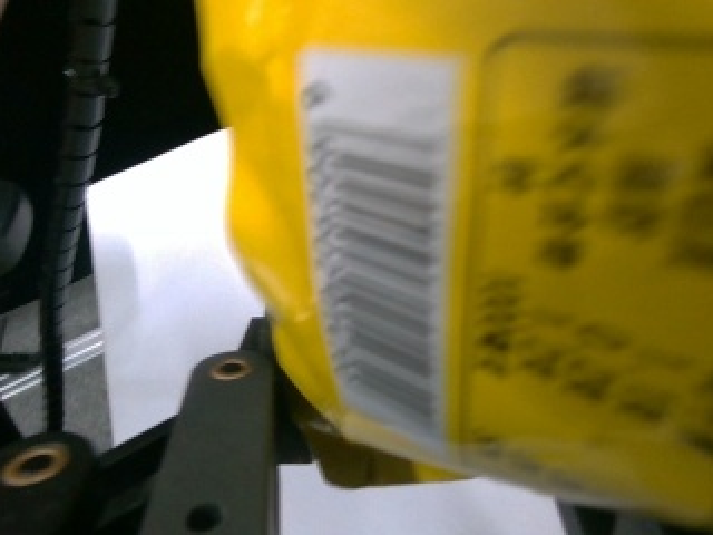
Operator: Say which is more distant from the camera: the spot at x=237, y=420 or the spot at x=159, y=368.
(A) the spot at x=159, y=368 (B) the spot at x=237, y=420
Robot: (A)
Operator: Say which is more distant from the camera: the spot at x=148, y=250 or the spot at x=154, y=319.
(A) the spot at x=148, y=250 (B) the spot at x=154, y=319
Robot: (A)
Operator: Say which is more distant from the camera: the spot at x=161, y=235 or the spot at x=177, y=384.
(A) the spot at x=161, y=235 (B) the spot at x=177, y=384
Robot: (A)
Operator: How far is the spot at x=150, y=297 from me, looking through this camera?
(A) 9.3 cm (B) 16.4 cm (C) 28.8 cm (D) 50.5 cm
Robot: (C)
Operator: Determine the distance from the spot at x=161, y=235 to the spot at x=148, y=250. (Unit: cm)
Robot: 1.5 cm
Operator: Could you work out the distance between the spot at x=150, y=297 and the spot at x=177, y=384?
(A) 16.5 cm (B) 24.9 cm (C) 7.2 cm (D) 10.9 cm
Robot: (C)
